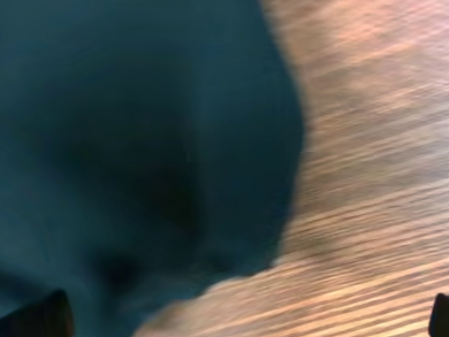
How far off is the dark green garment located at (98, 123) from whoever took this picture?
Answer:
4.8 inches
Tell me the horizontal and vertical moves to align the end effector with the dark green garment.
Answer:
2.1 inches left, then 1.4 inches up
